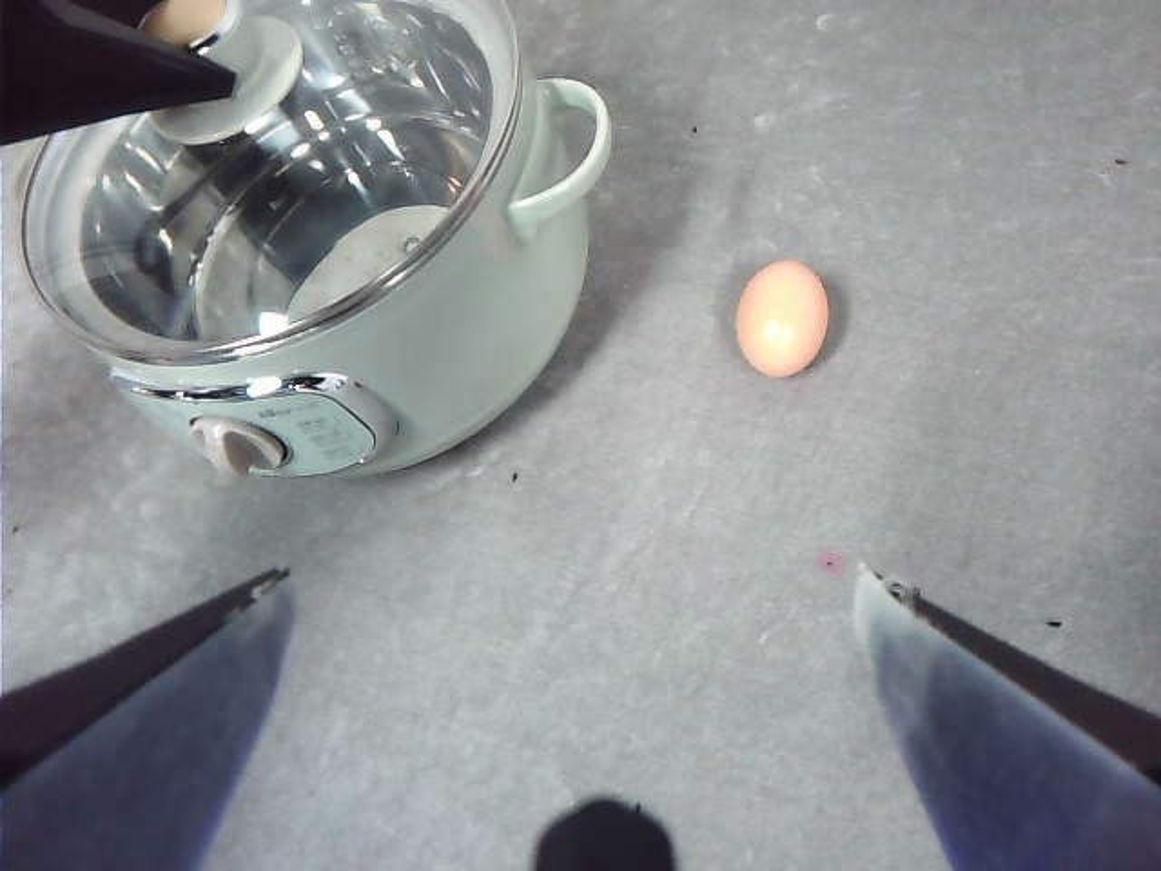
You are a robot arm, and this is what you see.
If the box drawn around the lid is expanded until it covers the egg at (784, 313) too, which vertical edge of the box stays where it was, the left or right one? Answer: left
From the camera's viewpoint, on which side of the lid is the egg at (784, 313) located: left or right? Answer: right
